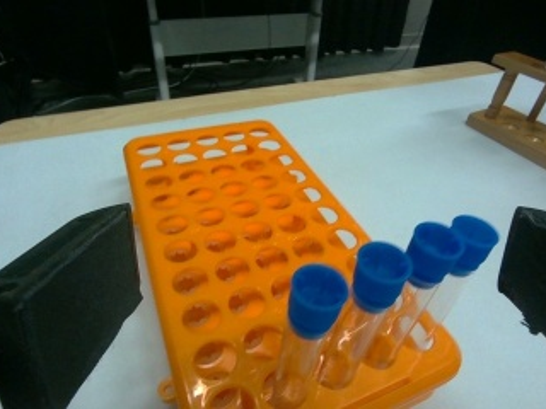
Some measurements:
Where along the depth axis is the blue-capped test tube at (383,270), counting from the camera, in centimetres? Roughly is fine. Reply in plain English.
Along the camera's viewing axis, the blue-capped test tube at (383,270) is 11 centimetres out.
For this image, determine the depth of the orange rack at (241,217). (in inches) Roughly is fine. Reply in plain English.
Seen from the camera, the orange rack at (241,217) lies at a depth of 9 inches.
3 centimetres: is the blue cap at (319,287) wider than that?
No
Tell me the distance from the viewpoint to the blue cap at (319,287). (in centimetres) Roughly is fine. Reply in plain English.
The blue cap at (319,287) appears at a camera distance of 11 centimetres.
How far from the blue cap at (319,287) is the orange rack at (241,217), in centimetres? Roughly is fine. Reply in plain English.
Going straight from the orange rack at (241,217) to the blue cap at (319,287) covers 13 centimetres.
